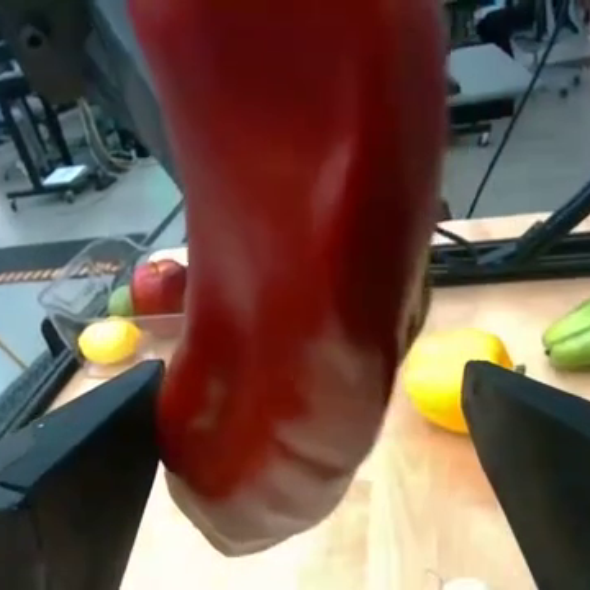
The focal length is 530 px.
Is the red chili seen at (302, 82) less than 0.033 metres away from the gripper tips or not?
No.
